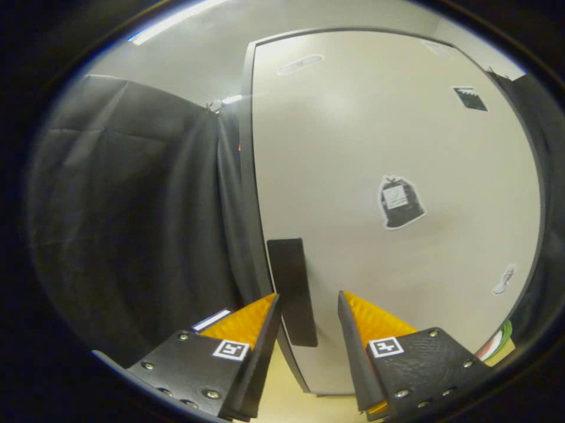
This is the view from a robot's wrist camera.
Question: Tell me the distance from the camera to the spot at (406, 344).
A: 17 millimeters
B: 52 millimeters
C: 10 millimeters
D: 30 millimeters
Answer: B

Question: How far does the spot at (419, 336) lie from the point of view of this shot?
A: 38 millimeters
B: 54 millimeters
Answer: B

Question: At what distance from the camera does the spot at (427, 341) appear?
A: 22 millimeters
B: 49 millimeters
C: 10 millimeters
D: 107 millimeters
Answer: B

